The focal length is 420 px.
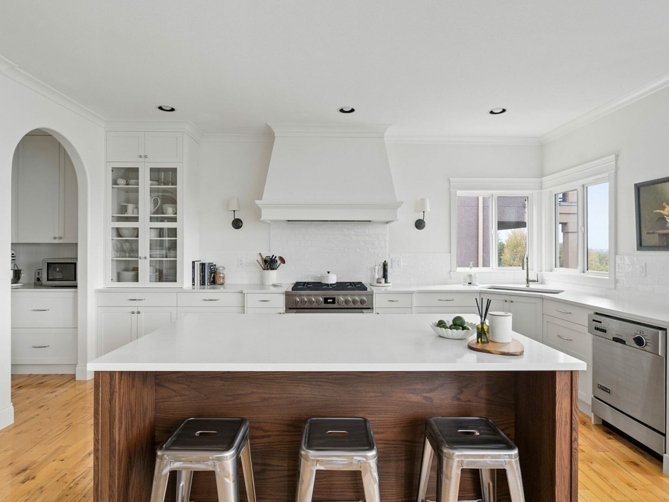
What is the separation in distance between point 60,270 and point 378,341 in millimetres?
3893

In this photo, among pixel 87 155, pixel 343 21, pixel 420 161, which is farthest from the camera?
pixel 420 161

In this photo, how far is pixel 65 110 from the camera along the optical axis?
3.68 meters

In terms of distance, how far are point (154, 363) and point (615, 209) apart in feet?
12.7

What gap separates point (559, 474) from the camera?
1554mm

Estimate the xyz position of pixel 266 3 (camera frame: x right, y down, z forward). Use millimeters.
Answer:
(-358, -1311, 2221)

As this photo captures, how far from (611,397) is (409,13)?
9.26 feet

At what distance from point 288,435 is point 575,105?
367cm

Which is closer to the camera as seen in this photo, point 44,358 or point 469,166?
point 44,358

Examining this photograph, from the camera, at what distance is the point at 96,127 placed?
4.15 metres

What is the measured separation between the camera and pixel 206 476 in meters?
1.88

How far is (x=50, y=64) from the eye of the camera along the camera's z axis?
295 cm

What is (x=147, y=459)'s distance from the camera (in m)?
1.79

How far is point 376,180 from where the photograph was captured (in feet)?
14.4

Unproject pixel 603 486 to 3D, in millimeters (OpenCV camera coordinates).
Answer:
(1457, 1280, 2263)

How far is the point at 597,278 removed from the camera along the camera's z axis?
3.89m

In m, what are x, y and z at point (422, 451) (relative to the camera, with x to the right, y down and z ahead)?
(0.39, 0.89, 1.84)

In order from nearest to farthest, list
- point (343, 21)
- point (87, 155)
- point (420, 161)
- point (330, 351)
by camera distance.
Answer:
point (330, 351), point (343, 21), point (87, 155), point (420, 161)

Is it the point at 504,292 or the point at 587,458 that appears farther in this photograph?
the point at 504,292

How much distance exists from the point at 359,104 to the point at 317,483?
3.03 metres

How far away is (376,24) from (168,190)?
112 inches

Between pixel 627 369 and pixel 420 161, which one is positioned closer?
pixel 627 369

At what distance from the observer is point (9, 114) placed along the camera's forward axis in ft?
9.98
